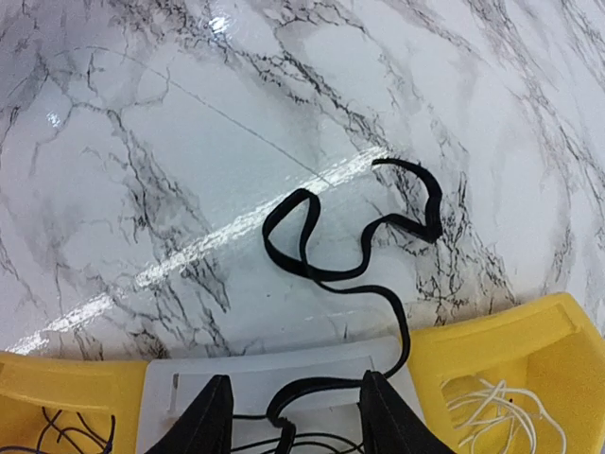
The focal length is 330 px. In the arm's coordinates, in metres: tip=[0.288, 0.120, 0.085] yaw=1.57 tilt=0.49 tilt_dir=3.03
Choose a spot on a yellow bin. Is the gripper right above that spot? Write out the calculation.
Yellow bin: at (541, 345)
Spot straight below the gripper: (288, 325)
Offset right in the picture ~ 0.132 m
Offset up in the picture ~ -0.013 m
Picture right, in the arm's axes = (cos(yaw), sin(yaw)) = (cos(1.57), sin(1.57)) = (0.001, 1.000)
Picture up, in the arm's axes = (-sin(yaw), cos(yaw)) = (-1.000, 0.001)
Move = offset right * picture right + offset up * picture up = 0.132 * (0.001, 1.000) + (-0.013) * (-1.000, 0.001) = (0.013, 0.132) m
Goal = tip + move = (0.288, 0.120) + (0.013, 0.132) = (0.301, 0.252) m
Distance to move = sqrt(0.013**2 + 0.132**2) = 0.133 m
Lined up (within 0.02 m)? 0.133 >= 0.02, so no
